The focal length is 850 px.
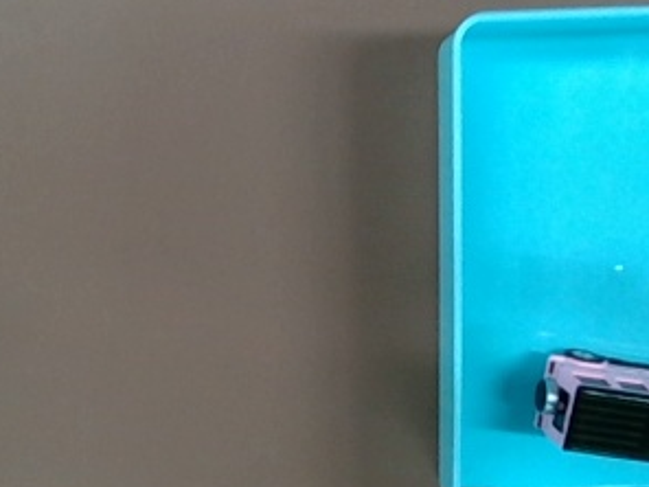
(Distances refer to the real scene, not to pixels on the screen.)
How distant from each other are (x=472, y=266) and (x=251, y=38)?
7.78 inches

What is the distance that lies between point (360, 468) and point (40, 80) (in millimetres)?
325

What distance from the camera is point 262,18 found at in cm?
50.3

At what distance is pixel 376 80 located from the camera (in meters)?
0.515

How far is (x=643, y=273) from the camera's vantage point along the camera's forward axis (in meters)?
0.549

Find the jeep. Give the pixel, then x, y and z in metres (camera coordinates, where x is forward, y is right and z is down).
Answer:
(639, 415), at (0.510, 0.182, 0.099)

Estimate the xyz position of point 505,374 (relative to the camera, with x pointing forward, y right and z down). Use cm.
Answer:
(56.1, 11.6, 8.4)

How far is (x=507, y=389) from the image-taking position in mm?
563

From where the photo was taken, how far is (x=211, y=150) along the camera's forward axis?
1.708 feet

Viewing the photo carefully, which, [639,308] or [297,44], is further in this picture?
[639,308]

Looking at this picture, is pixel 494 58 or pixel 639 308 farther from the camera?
pixel 639 308

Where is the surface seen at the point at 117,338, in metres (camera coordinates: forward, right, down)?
(0.546, -0.135, 0.061)

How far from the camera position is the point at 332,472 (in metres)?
0.574

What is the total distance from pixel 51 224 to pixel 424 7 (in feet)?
0.875

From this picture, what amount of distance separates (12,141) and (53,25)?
0.252 ft

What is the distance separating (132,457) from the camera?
22.28 inches

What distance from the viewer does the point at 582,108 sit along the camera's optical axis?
523 mm
